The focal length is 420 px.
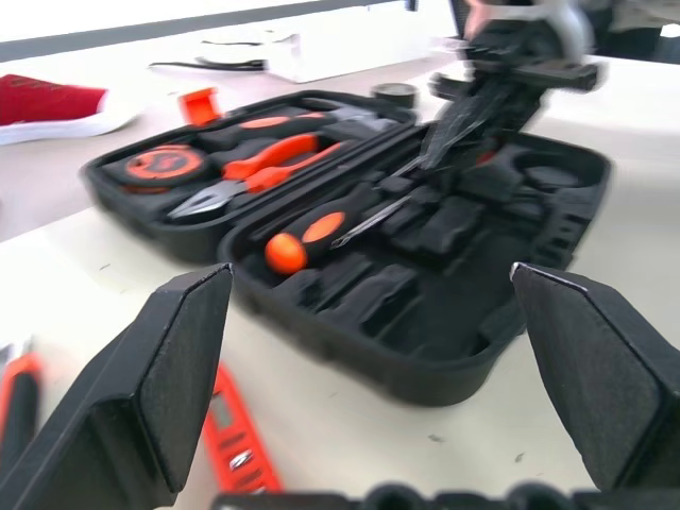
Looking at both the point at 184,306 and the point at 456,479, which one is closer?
the point at 184,306

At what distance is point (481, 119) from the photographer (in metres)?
0.240

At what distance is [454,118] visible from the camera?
246 mm

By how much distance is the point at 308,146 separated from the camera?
1.056 ft

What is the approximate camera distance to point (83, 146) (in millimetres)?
396

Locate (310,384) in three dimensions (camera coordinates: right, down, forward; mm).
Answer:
(-12, 51, 169)

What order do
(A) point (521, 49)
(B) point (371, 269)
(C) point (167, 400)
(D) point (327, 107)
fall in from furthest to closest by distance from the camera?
(D) point (327, 107), (A) point (521, 49), (B) point (371, 269), (C) point (167, 400)

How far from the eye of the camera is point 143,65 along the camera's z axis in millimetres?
663

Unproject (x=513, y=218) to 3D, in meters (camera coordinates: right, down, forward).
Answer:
(0.102, -0.023, 0.247)

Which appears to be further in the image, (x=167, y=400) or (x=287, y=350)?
(x=287, y=350)

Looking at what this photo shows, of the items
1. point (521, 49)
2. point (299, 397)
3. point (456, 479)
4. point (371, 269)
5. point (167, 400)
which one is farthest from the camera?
point (521, 49)

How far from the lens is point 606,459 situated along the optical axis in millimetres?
68

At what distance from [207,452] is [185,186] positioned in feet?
0.571

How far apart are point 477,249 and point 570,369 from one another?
151 mm

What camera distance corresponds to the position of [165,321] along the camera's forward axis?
0.069 meters

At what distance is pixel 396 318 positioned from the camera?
7.20 inches

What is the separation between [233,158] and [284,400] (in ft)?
0.623

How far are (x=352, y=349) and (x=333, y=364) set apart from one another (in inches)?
0.96

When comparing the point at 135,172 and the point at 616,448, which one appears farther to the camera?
the point at 135,172

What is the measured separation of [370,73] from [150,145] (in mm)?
383

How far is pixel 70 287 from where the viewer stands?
22.0cm

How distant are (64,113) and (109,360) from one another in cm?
43.7

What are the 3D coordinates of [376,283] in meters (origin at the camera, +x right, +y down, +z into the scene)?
(0.016, 0.012, 0.188)
